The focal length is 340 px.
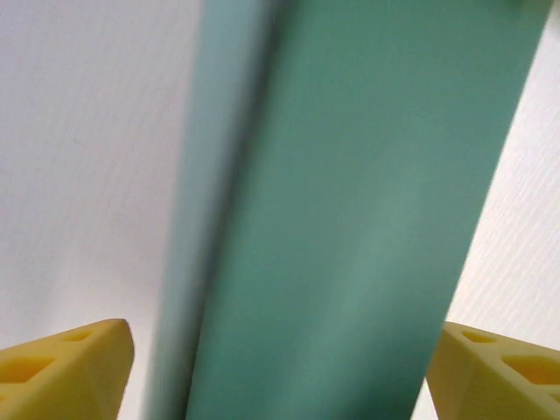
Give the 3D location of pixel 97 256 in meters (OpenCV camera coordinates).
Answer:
(-0.085, 0.022, 0.162)

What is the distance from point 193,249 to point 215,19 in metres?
0.10

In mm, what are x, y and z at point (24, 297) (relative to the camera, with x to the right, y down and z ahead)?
(-121, 42, 163)

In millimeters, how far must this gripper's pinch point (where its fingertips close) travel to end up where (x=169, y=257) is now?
91

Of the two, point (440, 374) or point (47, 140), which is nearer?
point (440, 374)

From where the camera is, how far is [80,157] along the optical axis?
0.15 metres

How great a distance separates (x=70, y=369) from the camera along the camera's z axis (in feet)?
0.22

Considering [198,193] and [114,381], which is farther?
[198,193]

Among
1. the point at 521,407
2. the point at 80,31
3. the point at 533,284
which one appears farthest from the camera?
the point at 533,284

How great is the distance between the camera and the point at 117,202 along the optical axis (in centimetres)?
15.7

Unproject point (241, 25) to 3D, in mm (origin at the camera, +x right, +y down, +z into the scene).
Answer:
(-15, -79, 146)

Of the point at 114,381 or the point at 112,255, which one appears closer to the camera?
the point at 114,381

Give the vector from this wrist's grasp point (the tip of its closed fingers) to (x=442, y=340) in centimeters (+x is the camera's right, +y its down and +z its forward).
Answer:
(3.8, -0.3, -1.0)

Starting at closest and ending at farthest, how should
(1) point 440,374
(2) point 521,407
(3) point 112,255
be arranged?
(2) point 521,407 < (1) point 440,374 < (3) point 112,255

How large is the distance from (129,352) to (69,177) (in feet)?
0.32

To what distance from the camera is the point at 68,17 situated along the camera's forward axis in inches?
5.52

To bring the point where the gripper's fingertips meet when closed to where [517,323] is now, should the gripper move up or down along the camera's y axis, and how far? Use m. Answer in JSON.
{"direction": "down", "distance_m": 0.029}

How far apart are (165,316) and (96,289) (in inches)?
1.40

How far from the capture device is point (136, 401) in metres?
0.18

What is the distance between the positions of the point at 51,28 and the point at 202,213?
0.324ft

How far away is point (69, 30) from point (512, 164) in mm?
212

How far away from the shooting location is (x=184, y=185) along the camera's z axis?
158mm

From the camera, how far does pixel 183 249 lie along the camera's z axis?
0.17 metres

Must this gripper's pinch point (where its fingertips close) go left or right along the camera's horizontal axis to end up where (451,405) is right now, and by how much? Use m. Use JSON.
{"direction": "right", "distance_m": 0.039}

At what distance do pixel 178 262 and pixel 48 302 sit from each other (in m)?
0.07

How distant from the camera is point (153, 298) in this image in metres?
0.17

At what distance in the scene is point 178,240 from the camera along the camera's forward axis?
164 mm
